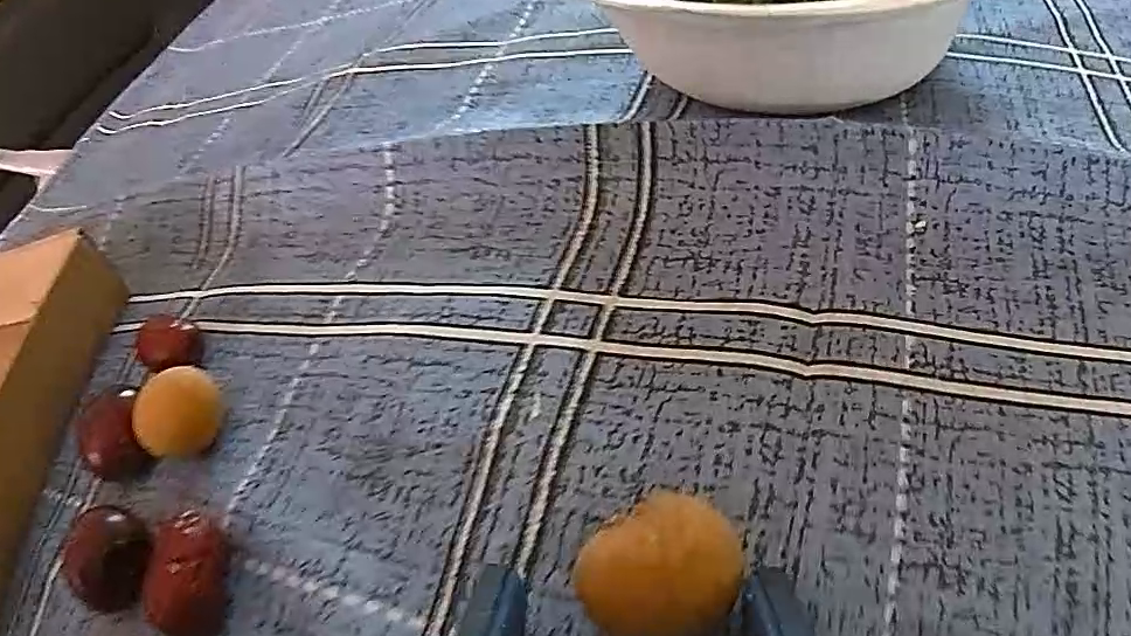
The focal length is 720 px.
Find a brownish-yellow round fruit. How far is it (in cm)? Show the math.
Pixel: (664, 572)
Edges: (592, 622), (734, 522)
Size in pixels = √((734 − 592)² + (622 − 522)²) = 174 px
Actual size ≈ 2.9 cm
Depth = focal length × actual size ÷ size in pixels = 720 × 2.9 ÷ 174 = 12.0 cm
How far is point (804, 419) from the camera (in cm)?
14.4
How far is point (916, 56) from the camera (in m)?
0.17
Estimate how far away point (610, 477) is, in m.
0.15
